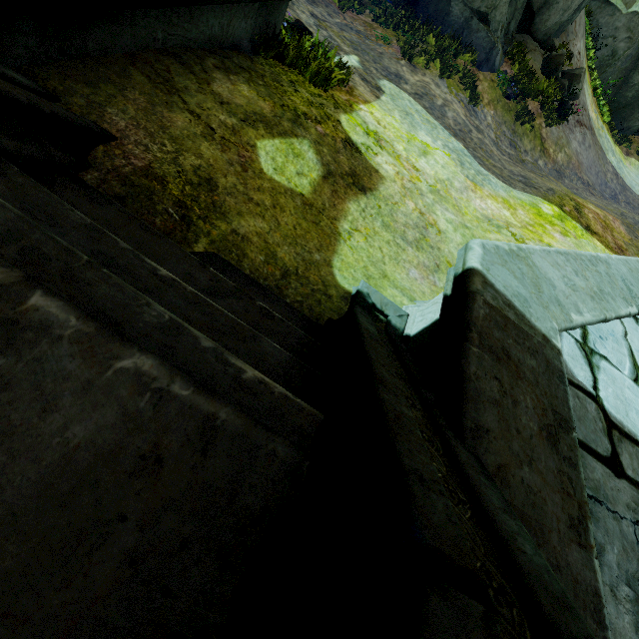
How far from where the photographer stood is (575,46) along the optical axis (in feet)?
45.7

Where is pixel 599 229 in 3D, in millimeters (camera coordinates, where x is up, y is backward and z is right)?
(2257, -7980, 6995)

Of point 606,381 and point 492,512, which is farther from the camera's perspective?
point 606,381

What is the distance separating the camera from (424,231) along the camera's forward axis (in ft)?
13.0

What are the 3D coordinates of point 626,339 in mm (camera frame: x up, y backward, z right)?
(-164, -2564, 2464)

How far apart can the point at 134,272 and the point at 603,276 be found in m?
3.80

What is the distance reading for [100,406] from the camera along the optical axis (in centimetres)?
71

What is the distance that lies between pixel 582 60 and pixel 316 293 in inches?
811

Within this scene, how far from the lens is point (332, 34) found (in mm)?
7305

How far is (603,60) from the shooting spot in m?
16.4

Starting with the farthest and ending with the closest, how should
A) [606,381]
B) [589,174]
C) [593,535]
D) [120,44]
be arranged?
1. [589,174]
2. [120,44]
3. [606,381]
4. [593,535]

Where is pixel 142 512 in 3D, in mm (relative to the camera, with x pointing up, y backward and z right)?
(-399, -659, -366)

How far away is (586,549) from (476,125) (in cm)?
1093

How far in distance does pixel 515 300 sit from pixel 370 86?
6381 mm

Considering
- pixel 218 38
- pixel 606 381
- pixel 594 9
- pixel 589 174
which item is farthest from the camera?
pixel 594 9

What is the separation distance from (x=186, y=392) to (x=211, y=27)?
12.0ft

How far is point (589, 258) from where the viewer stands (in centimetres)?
306

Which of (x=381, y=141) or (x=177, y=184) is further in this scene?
(x=381, y=141)

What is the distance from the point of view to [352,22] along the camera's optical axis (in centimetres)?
888

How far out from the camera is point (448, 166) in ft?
19.5

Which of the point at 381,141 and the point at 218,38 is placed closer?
the point at 218,38

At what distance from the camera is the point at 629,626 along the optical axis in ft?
3.75

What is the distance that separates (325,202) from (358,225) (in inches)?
16.2
